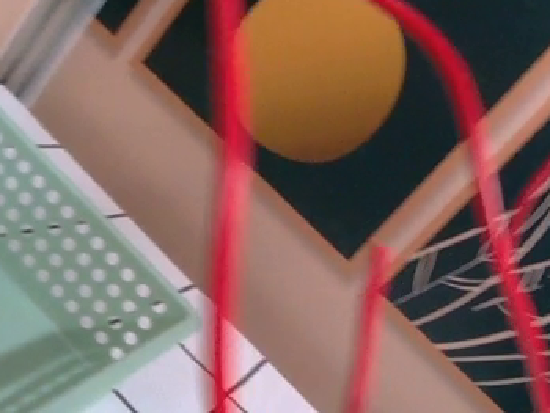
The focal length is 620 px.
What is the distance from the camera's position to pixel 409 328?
606 millimetres

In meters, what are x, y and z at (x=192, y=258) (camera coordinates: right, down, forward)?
(-0.086, 0.055, 0.659)

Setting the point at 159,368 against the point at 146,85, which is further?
the point at 146,85

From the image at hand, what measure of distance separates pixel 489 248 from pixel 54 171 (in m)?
0.388

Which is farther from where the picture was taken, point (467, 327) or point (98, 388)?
point (467, 327)

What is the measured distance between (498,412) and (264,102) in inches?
15.05

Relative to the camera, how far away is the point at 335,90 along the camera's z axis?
2.013ft

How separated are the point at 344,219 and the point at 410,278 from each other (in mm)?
87

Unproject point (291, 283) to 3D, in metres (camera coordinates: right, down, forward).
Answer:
(0.017, 0.080, 0.640)

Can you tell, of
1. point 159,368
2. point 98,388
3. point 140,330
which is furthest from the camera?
point 159,368

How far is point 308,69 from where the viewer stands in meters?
0.621

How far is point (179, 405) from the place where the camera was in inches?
17.78

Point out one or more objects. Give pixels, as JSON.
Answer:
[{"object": "red cable", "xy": [231, 159]}]

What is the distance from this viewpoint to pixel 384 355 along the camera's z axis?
615mm

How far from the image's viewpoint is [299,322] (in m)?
0.640

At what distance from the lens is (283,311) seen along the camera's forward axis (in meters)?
0.645

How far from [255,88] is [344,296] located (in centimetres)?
23.0

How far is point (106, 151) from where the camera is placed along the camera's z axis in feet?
2.279
